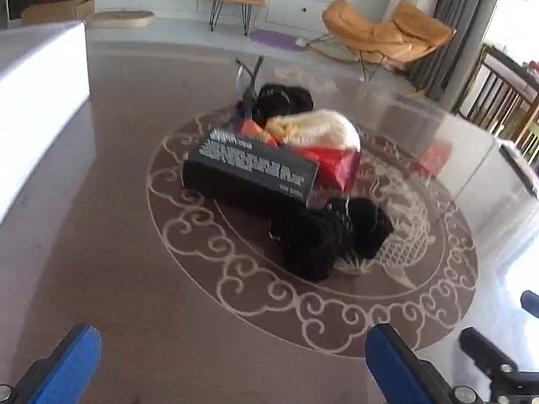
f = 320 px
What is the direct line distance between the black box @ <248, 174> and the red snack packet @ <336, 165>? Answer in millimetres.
Around 96 mm.
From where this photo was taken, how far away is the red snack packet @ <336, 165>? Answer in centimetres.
Maybe 28.3 cm.
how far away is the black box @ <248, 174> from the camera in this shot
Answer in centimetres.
Depth: 24.7 cm.
